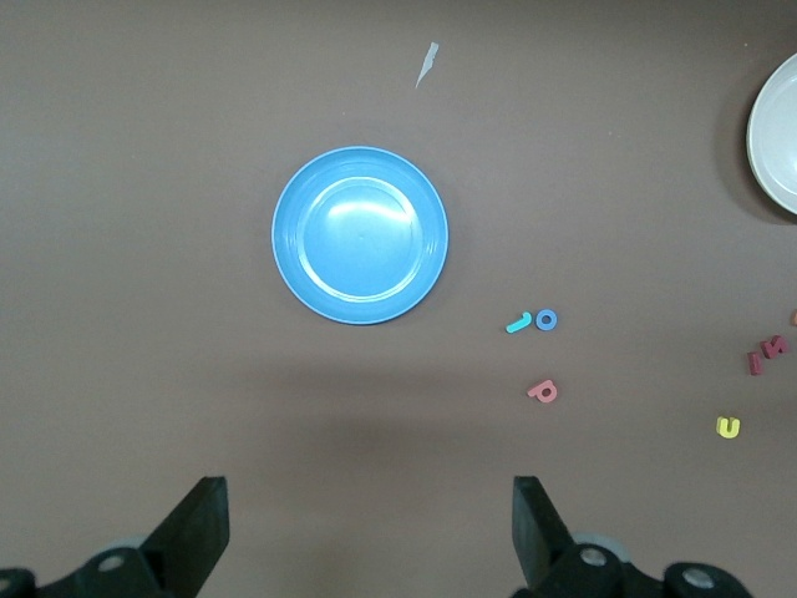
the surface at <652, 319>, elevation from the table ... 0.0 inches
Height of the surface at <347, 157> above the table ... 0.6 inches
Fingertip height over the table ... 16.1 inches
